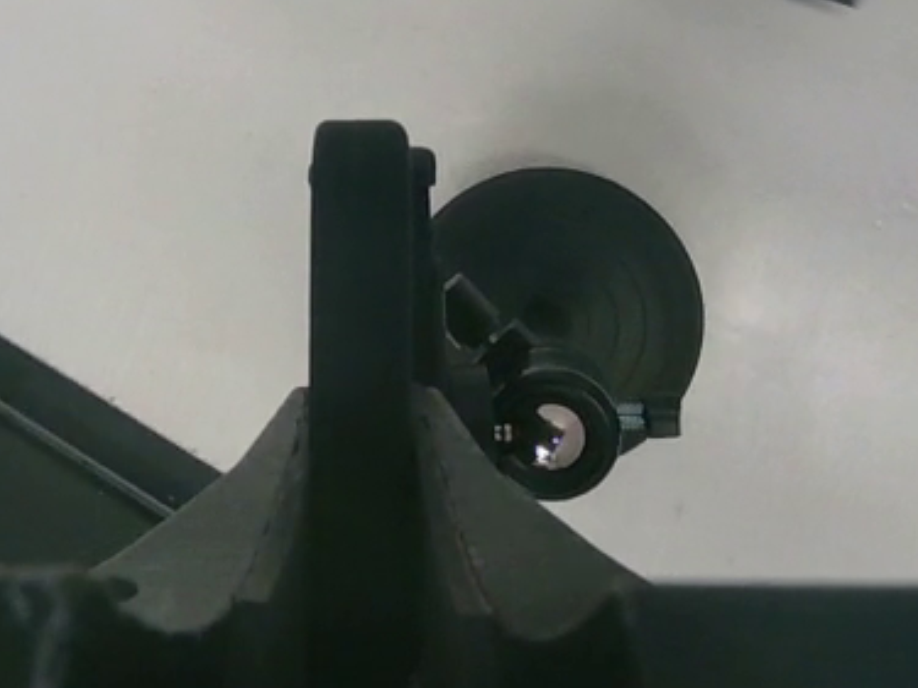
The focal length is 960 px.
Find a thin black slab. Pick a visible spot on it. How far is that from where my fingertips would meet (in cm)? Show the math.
Where the fingertips would meet: at (366, 405), depth ≈ 14.9 cm
Thin black slab: at (361, 243), depth ≈ 12.5 cm
Ahead = object depth − fingertip depth = 12.5 − 14.9 = -2.4 cm
Right of the fingertips ≈ 0.0 cm
Down from the fingertips ≈ -2.4 cm
Total distance = √(ahead² + right² + down²) = √((-2.4)² + 0.0² + (-2.4)²) = 3.4 cm
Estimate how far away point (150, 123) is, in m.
0.419
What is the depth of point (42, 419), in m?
0.443
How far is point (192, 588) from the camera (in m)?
0.073
